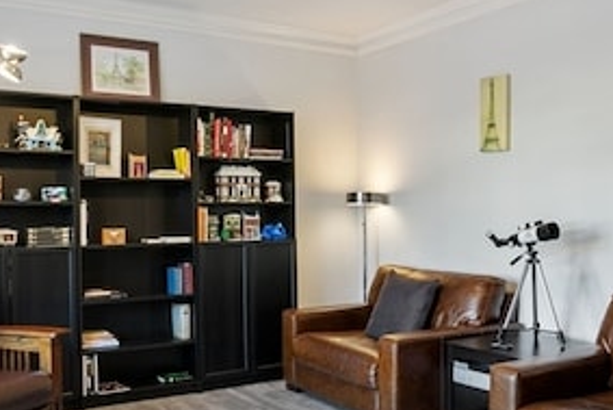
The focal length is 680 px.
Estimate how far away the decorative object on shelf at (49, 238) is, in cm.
433.0
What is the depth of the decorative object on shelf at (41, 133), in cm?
435.2
